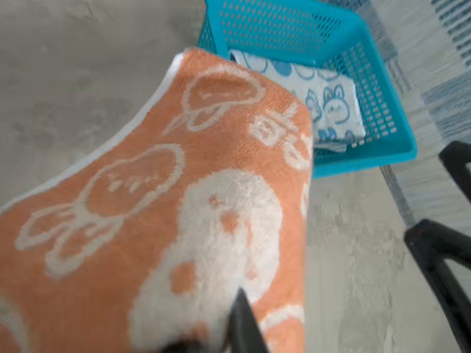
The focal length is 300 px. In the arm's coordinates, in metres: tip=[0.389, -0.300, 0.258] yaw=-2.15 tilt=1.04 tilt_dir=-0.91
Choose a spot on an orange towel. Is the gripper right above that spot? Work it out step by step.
Orange towel: at (106, 247)
Going straight down, the gripper lands at: (213, 308)
Error right in the image ≈ -0.034 m
Error up in the image ≈ 0.015 m
Image right, in the arm's axes = (cos(yaw), sin(yaw)) = (cos(-2.15), sin(-2.15)) = (-0.547, -0.837)
Image up, in the arm's axes = (-sin(yaw), cos(yaw)) = (0.837, -0.547)
Move = error right × image right + error up × image up = -0.034 × (-0.547, -0.837) + 0.015 × (0.837, -0.547) = (0.031, 0.020) m
Target = tip + move = (0.389, -0.300) + (0.031, 0.020) = (0.420, -0.280) m
Length of the move = √(0.031² + 0.020²) = 0.037 m
Lined up (within 0.02 m)? 0.037 ≥ 0.02, so no
